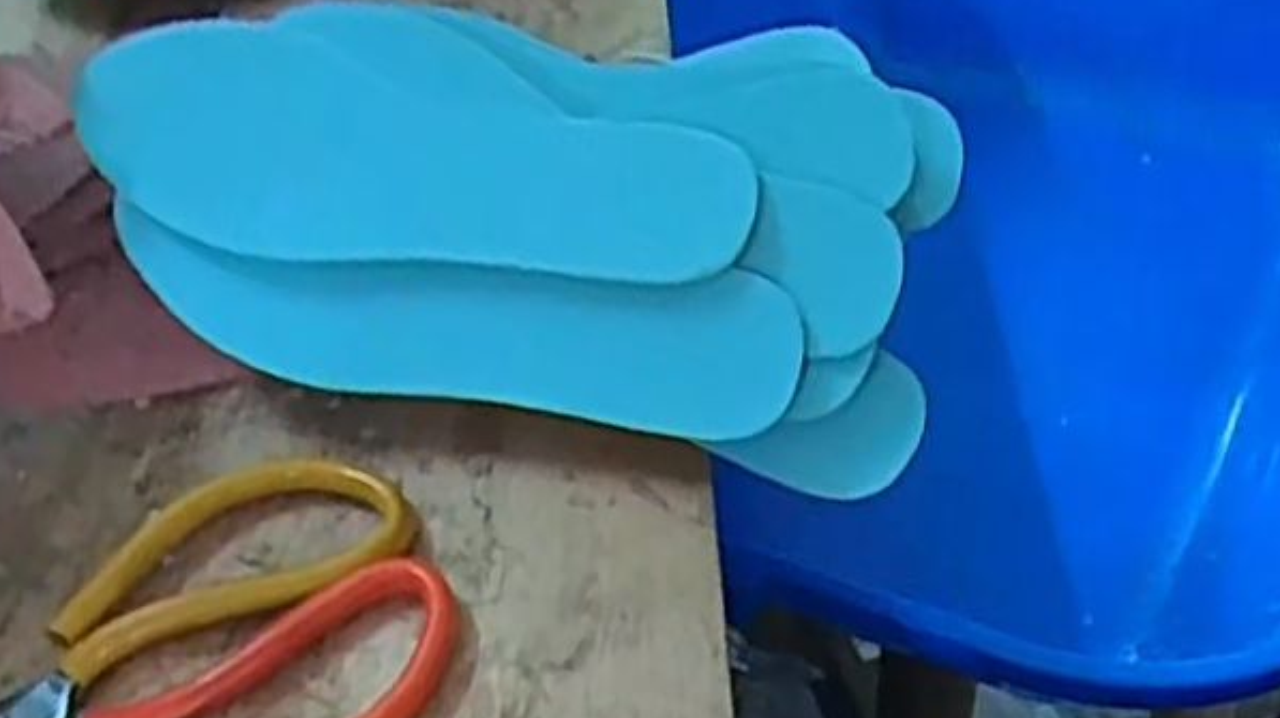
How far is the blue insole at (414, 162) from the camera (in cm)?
42.8
